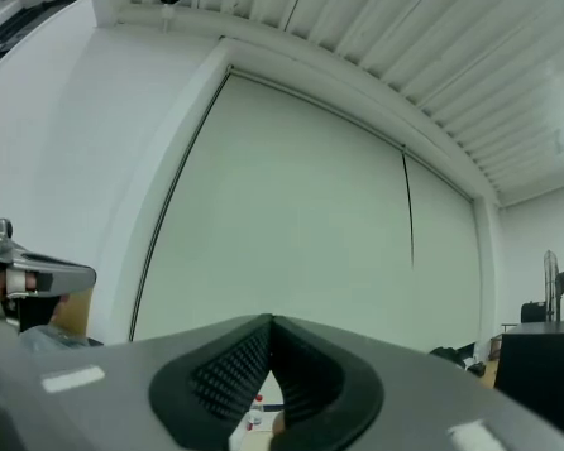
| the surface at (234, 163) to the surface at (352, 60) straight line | 1.39 meters |
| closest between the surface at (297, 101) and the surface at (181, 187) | the surface at (181, 187) |
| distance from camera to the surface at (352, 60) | 1.27 meters |
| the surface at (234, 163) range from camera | 1.04 meters |
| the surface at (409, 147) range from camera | 1.68 meters |
